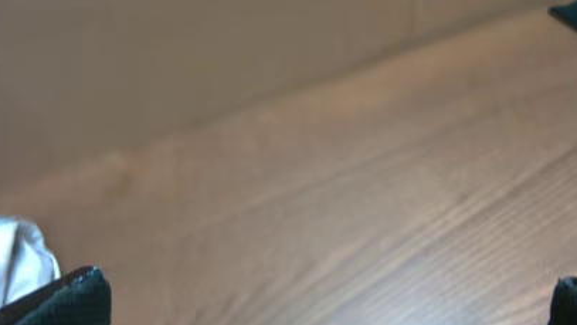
I want to know how far point (x=64, y=80) is from the camera. In inches, please. Digits only.
Answer: 19.9
I want to know how far point (x=289, y=114) is from the camera. In inches, please. Digits only.
Answer: 23.9
I want to know how far point (x=332, y=266) is from the camera. In inches, please. Digits only.
Answer: 18.0
I want to know how far point (x=319, y=256) is from the camera. In inches, please. Digits only.
Answer: 18.4
I want to know how far point (x=104, y=3) is from the camera. In inches, please. Digits only.
Answer: 18.0
I want to know how far point (x=435, y=162) is from the camera. In inches, please. Digits only.
Answer: 20.5
Depth of point (x=255, y=95) from the viewer? In inches, please. Digits only.
Answer: 24.4
Measure the straight-line distance from point (x=255, y=95) to point (x=104, y=3). In inches, please. Digits only.
Answer: 8.8
